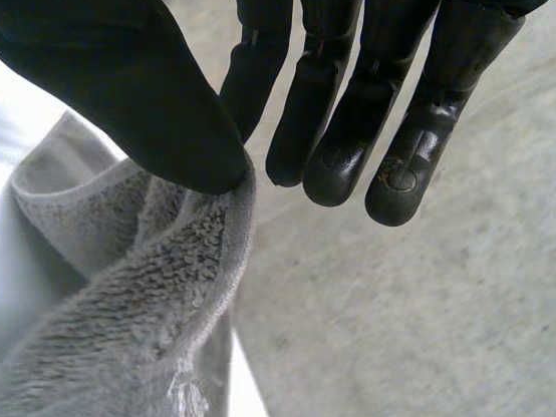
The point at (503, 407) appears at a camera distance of 55.6cm.
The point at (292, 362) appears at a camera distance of 66.3cm.
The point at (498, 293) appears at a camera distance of 58.3cm.
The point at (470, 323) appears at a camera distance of 58.7cm.
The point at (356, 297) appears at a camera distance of 64.7cm.
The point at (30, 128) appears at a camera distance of 46.7cm.
